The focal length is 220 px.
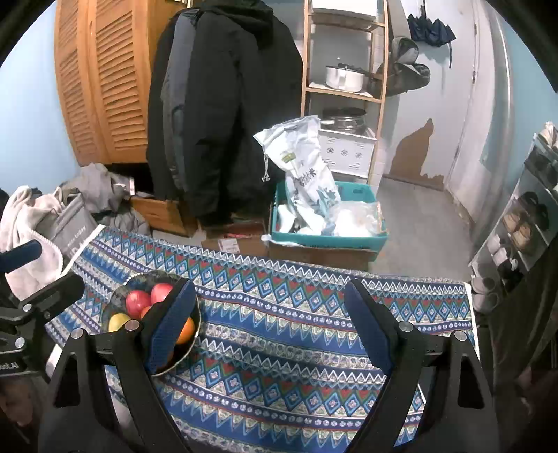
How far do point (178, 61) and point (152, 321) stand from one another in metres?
0.686

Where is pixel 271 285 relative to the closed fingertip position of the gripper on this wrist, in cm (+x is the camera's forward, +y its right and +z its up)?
(30.8, 0.2, -9.0)

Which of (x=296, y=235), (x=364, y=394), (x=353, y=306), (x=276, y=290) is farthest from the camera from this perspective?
(x=296, y=235)

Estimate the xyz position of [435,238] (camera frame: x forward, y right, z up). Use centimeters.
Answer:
(104.6, 103.3, -7.9)

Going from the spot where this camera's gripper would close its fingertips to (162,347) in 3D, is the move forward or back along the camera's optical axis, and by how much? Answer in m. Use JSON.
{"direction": "back", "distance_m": 0.060}

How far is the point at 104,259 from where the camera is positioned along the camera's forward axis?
483mm

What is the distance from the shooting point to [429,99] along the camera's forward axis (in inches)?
40.24

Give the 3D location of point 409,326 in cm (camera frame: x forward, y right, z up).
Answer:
(6.7, 5.7, -4.1)

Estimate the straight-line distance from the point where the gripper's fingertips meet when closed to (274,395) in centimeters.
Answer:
29.3

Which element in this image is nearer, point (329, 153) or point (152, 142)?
point (152, 142)

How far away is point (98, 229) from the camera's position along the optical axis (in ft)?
1.819

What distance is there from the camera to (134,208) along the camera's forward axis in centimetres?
97.8

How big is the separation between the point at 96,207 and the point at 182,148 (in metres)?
0.549

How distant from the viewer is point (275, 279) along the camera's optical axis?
1.467 feet

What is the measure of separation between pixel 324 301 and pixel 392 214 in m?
1.058

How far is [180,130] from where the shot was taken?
56.0cm

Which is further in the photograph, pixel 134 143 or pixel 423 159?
pixel 423 159

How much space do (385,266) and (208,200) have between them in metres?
0.850

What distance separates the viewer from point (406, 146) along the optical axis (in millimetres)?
1327

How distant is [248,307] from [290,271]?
124 millimetres

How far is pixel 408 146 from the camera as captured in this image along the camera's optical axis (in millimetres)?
1323

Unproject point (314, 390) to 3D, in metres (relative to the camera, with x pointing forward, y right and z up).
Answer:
(0.289, 0.078, -0.288)

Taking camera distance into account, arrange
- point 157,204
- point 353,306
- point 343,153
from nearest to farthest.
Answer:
1. point 353,306
2. point 343,153
3. point 157,204

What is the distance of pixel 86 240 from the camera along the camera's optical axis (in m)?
0.511

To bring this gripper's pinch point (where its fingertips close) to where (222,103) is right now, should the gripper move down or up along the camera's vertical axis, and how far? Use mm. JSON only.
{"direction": "up", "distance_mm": 376}

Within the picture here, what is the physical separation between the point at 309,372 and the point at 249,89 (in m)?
0.698
